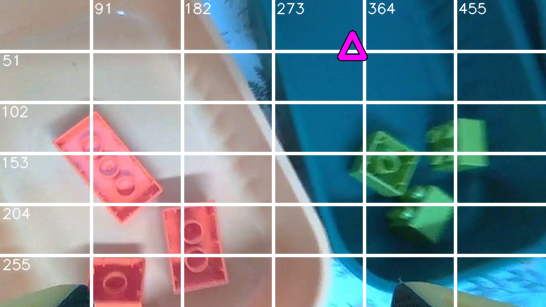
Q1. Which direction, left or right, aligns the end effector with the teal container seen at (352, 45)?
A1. right

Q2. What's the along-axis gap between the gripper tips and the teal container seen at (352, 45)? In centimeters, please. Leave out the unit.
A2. 25.1

